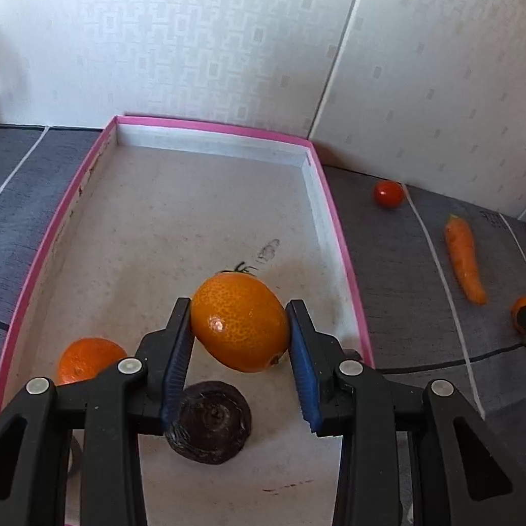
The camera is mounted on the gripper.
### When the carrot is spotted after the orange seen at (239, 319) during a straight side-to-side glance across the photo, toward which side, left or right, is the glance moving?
Right

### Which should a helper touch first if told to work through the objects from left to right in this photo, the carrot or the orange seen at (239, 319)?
The orange

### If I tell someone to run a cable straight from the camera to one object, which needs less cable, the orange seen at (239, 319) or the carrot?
The orange

